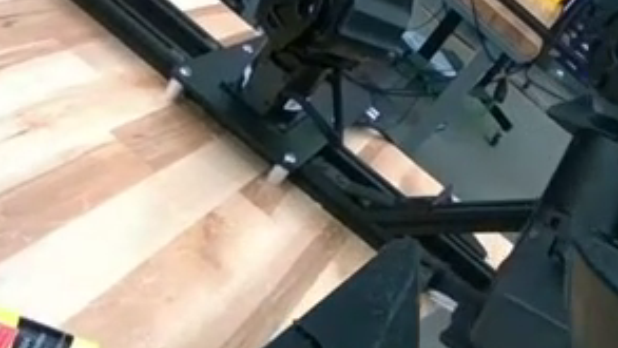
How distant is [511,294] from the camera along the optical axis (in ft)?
1.003

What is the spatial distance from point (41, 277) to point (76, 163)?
0.097 m

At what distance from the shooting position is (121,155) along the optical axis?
490 mm

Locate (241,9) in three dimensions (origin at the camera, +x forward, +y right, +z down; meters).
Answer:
(2.513, -0.228, -0.589)

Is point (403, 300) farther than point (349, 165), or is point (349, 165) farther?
point (349, 165)

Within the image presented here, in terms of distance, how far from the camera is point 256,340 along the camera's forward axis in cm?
42.8

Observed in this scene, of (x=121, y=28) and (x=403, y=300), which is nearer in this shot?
(x=403, y=300)

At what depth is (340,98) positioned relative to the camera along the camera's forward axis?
2.076 ft

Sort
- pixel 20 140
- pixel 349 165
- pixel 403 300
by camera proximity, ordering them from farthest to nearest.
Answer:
pixel 349 165, pixel 20 140, pixel 403 300

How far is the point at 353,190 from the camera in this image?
0.572m

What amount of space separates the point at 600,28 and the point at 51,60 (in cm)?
38.1

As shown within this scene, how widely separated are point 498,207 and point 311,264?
0.152m

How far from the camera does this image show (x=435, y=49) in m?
2.979

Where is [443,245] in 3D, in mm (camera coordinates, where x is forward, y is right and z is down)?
(584, 118, 62)

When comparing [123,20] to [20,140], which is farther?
[123,20]

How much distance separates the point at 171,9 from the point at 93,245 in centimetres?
29.1

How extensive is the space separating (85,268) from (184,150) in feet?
0.487

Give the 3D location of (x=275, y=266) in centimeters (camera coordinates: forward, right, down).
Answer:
(48.9, -2.1, 6.4)

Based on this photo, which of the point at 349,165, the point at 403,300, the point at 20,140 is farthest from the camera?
the point at 349,165

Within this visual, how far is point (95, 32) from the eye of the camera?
0.581m

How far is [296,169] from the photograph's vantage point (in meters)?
0.566

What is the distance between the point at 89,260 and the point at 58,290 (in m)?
0.028

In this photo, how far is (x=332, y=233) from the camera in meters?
0.553
